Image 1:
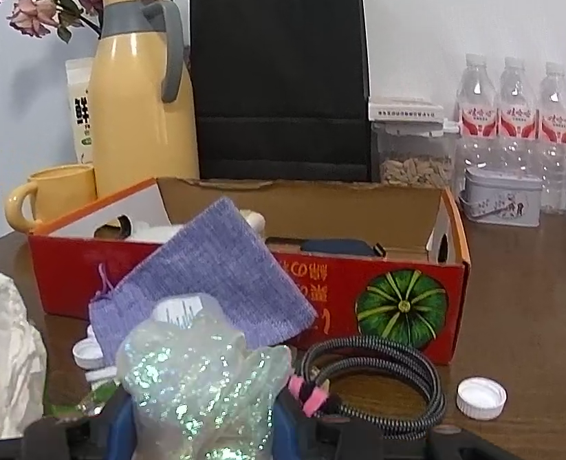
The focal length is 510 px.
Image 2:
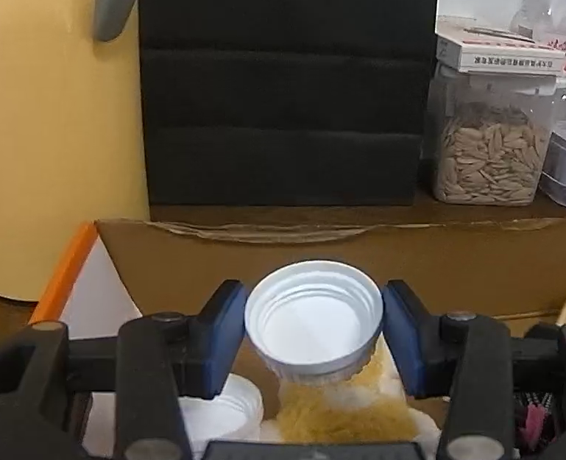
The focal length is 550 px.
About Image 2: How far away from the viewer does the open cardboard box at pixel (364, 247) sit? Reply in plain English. The camera is 11.4 inches from the open cardboard box at pixel (364, 247).
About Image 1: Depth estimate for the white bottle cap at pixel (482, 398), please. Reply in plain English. I'd say 10.6 inches.
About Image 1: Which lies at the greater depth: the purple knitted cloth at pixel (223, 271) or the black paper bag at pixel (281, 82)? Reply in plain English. The black paper bag is further.
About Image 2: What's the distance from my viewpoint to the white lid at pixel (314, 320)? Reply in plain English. 5.5 inches.
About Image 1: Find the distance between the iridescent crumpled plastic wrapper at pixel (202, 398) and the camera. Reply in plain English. Depth: 4.7 inches.
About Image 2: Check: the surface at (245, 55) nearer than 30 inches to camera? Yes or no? Yes
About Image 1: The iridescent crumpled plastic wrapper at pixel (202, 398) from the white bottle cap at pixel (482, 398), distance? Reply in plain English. Approximately 8.2 inches.
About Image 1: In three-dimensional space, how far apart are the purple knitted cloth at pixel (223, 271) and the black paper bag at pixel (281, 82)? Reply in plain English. Somewhere around 17.2 inches.
